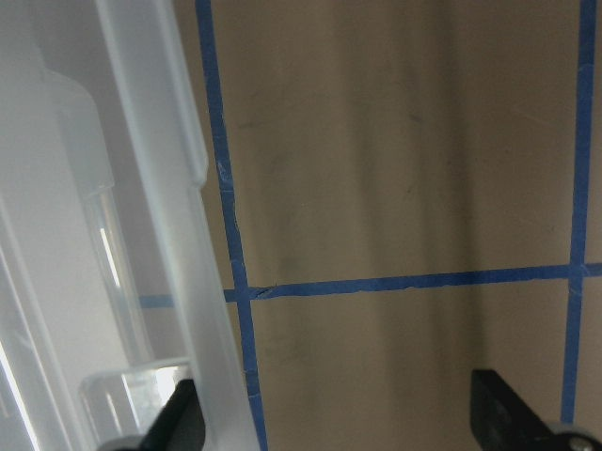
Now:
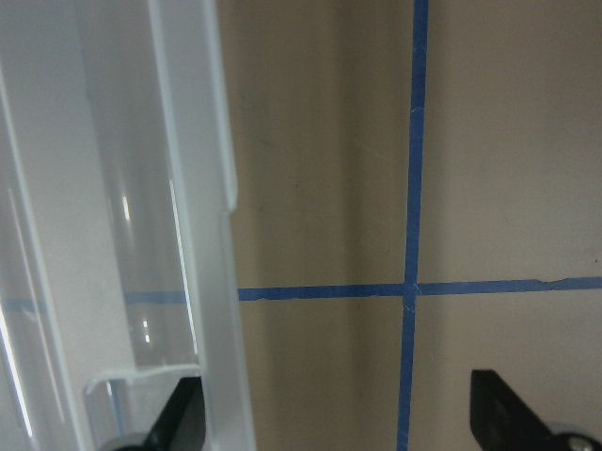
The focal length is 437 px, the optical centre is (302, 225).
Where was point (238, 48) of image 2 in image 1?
[384, 17]
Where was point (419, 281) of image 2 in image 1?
[586, 261]
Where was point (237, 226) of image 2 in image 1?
[384, 211]
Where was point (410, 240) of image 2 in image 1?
[577, 215]
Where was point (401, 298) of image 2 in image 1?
[566, 280]
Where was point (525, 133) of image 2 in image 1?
out of view
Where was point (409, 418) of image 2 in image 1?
[573, 412]
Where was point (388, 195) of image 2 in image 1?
[551, 167]
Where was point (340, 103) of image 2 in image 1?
[497, 68]
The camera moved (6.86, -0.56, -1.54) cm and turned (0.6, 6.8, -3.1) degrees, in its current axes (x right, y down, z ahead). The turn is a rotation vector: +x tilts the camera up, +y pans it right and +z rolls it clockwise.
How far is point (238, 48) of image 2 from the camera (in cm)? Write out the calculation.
Same point in image 1: (384, 17)
Lens distortion: small
Corrected for the turn = (384, 17) rotated by (-0.6, -6.8, 3.1) degrees = (342, 29)
Disparity in x = 342 - 238 = 104 px
Pixels from centre = 342 - 302 = 40 px
Depth = (focal length · move right - pixels from centre · move ahead) / disparity = (437 · 6.86 - 40 · (-1.54)) / 104 = (2997.82 - (-61.6)) / 104 = 3059.42 / 104 = 29.4 cm
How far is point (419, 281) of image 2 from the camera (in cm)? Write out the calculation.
Same point in image 1: (586, 261)
Lens distortion: small
Corrected for the turn = (586, 261) rotated by (-0.6, -6.8, 3.1) degrees = (515, 276)
Disparity in x = 515 - 419 = 96 px
Pixels from centre = 515 - 302 = 213 px
Depth = (focal length · move right - pixels from centre · move ahead) / disparity = (437 · 6.86 - 213 · (-1.54)) / 96 = (2997.82 - (-328.02)) / 96 = 3325.84 / 96 = 34.6 cm
